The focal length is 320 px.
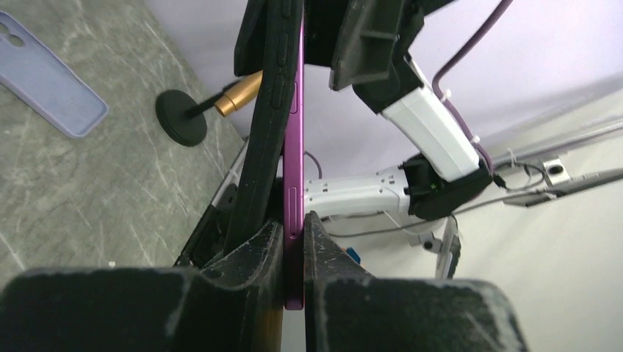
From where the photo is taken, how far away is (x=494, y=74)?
2.266 feet

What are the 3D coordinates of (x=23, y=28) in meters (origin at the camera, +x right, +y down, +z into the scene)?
(-0.343, -0.180, 0.377)

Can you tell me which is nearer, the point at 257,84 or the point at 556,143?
the point at 257,84

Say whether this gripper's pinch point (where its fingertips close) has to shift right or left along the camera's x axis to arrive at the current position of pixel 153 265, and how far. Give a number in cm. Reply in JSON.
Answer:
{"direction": "left", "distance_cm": 21.0}

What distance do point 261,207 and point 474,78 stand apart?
2.408 ft

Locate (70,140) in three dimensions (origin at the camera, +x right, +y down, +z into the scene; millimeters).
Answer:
(-299, -47, 390)

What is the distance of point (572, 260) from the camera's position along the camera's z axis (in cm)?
115.3

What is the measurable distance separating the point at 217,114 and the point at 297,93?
630 millimetres

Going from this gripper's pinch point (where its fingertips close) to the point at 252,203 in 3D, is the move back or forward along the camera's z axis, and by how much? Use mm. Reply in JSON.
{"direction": "back", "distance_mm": 37}

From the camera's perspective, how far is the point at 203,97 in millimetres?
674

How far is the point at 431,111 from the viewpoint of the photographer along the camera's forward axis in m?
0.356

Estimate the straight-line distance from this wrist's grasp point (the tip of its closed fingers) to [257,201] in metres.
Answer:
0.040

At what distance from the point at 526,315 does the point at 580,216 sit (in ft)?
1.991

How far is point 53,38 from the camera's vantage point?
0.415 metres

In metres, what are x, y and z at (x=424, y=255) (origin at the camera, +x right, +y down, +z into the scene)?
(0.425, 0.291, 1.183)

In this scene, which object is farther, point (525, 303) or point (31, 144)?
point (525, 303)

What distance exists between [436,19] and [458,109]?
0.217 m

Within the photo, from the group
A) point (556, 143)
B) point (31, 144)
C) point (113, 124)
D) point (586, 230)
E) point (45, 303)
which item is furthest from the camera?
point (586, 230)

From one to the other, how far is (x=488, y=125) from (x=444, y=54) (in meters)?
0.227

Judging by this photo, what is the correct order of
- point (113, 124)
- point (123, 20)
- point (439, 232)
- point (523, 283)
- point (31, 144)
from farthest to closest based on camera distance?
point (523, 283) > point (439, 232) > point (123, 20) > point (113, 124) > point (31, 144)

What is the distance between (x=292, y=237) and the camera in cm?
10.4

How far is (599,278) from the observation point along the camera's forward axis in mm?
1196

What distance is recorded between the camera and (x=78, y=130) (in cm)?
40.1

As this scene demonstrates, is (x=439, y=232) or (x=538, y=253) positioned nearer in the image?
(x=439, y=232)

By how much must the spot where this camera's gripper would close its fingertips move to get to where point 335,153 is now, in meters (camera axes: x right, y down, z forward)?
(0.069, -0.080, 0.659)

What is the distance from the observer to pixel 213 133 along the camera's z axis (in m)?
0.662
